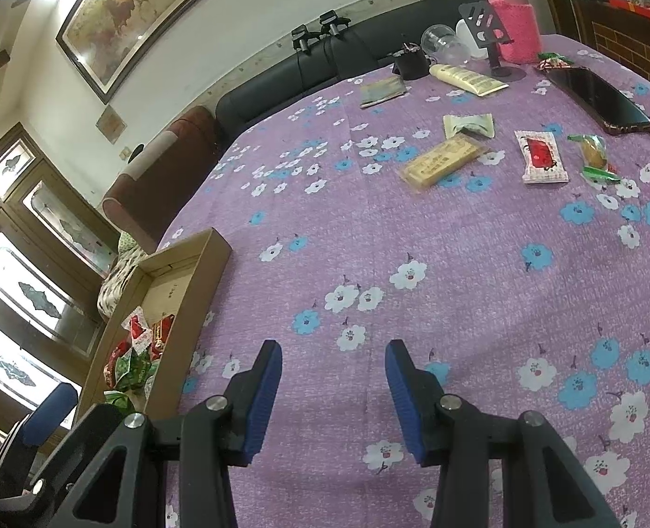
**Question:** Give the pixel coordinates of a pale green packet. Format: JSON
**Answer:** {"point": [469, 125]}

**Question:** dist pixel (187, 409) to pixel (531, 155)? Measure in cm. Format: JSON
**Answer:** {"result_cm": 36.1}

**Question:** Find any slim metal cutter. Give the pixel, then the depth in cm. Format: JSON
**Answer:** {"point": null, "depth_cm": null}

